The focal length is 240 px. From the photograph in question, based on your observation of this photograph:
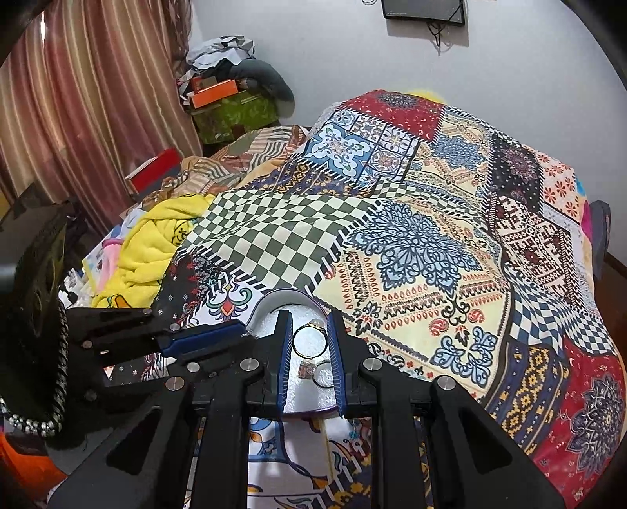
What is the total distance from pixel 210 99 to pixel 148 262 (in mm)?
1245

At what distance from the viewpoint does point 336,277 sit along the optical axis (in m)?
0.214

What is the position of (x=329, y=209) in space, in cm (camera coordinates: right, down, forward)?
(2.6, -5.4, 26.0)

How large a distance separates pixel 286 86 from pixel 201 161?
36.12 inches

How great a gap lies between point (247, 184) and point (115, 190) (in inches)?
55.08

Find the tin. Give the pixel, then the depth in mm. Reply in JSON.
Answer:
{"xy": [270, 309], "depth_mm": 191}

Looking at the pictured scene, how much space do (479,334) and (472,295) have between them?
0.111ft

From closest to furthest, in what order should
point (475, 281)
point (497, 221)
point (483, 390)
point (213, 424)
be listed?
point (213, 424) → point (483, 390) → point (475, 281) → point (497, 221)

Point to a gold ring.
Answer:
(310, 342)

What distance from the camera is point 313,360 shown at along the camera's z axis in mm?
159

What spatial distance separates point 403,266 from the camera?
0.195 m

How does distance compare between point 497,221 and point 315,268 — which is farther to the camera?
point 497,221

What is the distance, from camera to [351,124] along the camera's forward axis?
18.82 inches

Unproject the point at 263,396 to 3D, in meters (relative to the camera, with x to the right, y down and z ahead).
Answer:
(-0.013, 0.044, 0.067)

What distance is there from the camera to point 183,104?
1.281m

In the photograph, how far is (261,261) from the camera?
0.241 m

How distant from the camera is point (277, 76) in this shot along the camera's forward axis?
121.5 centimetres

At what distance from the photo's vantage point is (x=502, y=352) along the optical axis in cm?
13.4

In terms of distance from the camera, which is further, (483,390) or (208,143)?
(208,143)
